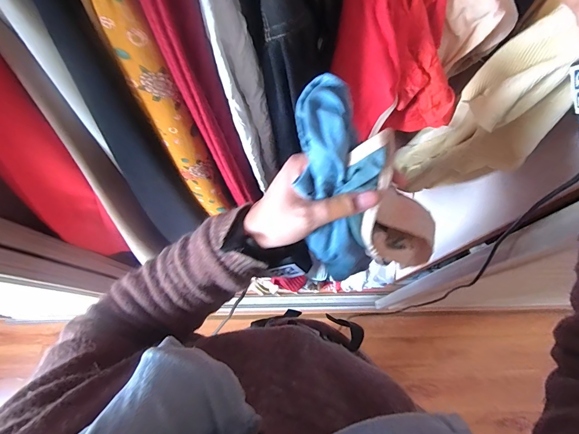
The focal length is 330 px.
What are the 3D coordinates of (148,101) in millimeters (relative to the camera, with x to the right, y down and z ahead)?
(-128, -105, 303)

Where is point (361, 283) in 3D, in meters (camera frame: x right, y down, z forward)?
(0.271, 0.251, 1.267)

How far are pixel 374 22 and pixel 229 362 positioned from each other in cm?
33.8

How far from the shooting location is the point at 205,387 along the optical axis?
0.19m

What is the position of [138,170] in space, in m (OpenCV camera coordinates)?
(-0.181, -0.056, 0.400)

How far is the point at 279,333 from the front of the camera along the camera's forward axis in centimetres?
40.3

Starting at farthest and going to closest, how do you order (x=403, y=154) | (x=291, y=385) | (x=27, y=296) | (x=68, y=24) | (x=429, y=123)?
(x=27, y=296) > (x=403, y=154) > (x=429, y=123) > (x=291, y=385) > (x=68, y=24)

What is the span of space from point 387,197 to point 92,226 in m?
0.41

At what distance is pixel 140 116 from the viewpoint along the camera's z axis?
13.23 inches

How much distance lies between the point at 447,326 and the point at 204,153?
1.30 meters

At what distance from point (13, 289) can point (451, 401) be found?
1609 mm

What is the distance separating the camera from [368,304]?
1.30 metres

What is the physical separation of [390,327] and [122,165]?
128.4 cm

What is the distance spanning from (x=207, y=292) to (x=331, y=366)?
0.15 metres

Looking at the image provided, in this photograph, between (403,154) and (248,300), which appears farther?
(248,300)

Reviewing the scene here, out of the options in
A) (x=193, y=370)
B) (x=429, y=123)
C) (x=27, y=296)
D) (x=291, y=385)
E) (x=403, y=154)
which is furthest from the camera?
(x=27, y=296)

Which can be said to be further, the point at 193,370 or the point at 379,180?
the point at 379,180

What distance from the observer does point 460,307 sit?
132.2 centimetres

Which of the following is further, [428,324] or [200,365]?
[428,324]

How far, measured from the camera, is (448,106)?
391mm

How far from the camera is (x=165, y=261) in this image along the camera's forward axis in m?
0.34

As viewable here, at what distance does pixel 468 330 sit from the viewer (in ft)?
4.20

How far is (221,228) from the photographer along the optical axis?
0.32 metres
